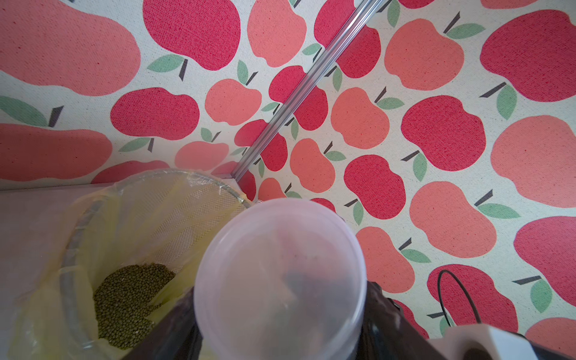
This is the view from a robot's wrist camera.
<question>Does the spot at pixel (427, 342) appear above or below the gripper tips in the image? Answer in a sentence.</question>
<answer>The spot at pixel (427, 342) appears below the gripper tips in the image.</answer>
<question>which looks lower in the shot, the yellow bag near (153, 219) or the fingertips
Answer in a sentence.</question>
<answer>The fingertips are lower in the shot.</answer>
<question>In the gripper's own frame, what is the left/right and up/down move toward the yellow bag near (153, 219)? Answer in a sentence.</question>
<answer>It's 7.9 inches to the left and 4.1 inches down.</answer>
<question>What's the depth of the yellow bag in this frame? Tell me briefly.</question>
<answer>Around 12.1 inches.</answer>
